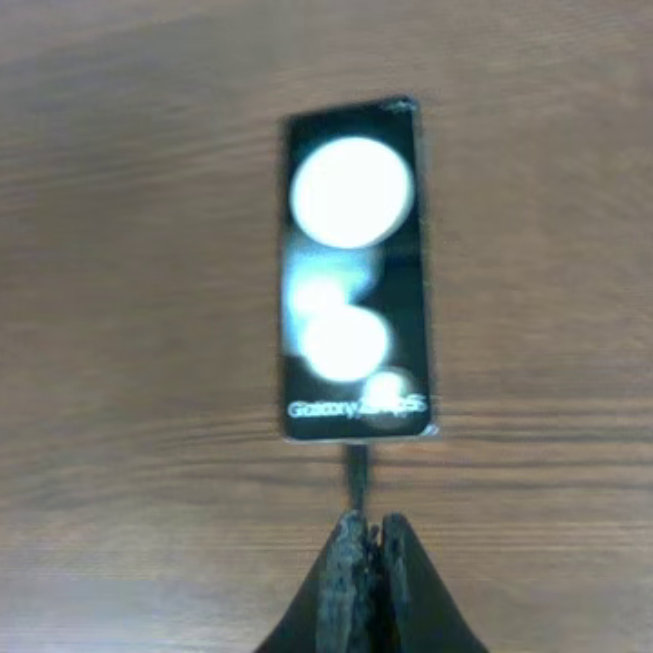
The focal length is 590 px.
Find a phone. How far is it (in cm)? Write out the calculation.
Position in the image: (354, 302)
Edge pixels: (342, 105), (359, 442)
Size in the image = sqrt((359 - 342)^2 + (442 - 105)^2) = 337 px
Actual size ≈ 16.8 cm
Depth = focal length * actual size / size in the image = 590 * 16.8 / 337 = 29.4 cm
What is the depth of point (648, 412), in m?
0.238
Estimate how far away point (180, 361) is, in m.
0.294
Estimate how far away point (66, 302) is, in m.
0.319
